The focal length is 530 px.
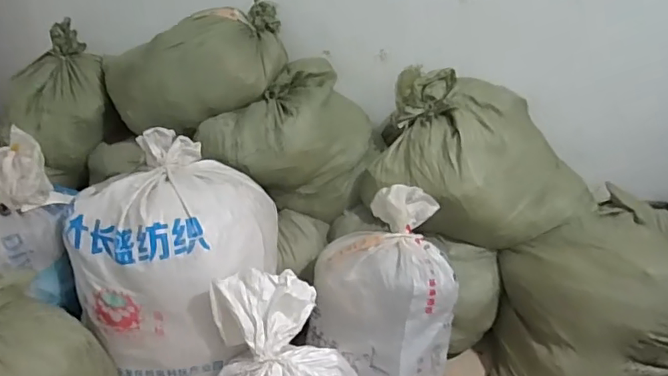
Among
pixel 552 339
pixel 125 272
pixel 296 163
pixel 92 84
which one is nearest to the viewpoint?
pixel 125 272

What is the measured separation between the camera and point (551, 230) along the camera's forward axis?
144.3 cm

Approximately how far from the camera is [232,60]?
1.503 m

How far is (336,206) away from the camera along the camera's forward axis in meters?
1.630

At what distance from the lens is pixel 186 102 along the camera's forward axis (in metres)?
1.515

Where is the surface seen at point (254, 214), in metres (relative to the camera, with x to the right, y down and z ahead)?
(-0.198, 0.066, 1.306)

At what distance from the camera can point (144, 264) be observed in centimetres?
116.3

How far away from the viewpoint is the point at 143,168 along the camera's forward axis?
137.7 centimetres

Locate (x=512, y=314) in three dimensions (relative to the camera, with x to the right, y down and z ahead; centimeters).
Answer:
(47.1, 33.6, 146.7)

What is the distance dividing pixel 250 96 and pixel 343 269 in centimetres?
59.4

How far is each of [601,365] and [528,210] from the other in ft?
1.331

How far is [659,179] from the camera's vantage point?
69.71 inches

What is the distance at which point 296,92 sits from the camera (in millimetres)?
1570

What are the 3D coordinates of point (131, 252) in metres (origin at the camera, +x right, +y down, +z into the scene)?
(-0.460, 0.147, 1.181)

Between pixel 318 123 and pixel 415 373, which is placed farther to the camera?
pixel 318 123

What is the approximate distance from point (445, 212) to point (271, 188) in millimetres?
492

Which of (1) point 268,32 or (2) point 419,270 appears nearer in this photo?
(2) point 419,270

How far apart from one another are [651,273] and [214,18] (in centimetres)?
132.2

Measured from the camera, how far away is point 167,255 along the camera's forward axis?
3.835 ft

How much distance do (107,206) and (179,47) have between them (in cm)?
50.4

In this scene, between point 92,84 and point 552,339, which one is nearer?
point 552,339

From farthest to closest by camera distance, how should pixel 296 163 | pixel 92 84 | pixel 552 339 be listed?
pixel 92 84 > pixel 296 163 > pixel 552 339

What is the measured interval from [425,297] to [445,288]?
5.3 centimetres
